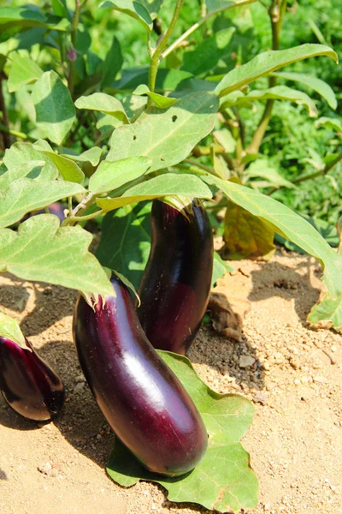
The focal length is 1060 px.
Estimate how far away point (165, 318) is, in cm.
102.7
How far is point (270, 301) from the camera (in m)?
1.193
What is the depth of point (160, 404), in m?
0.914
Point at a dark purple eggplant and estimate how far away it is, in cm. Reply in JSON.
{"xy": [137, 386], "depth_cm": 91.2}
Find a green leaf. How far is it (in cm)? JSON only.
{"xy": [220, 457], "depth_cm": 94.9}
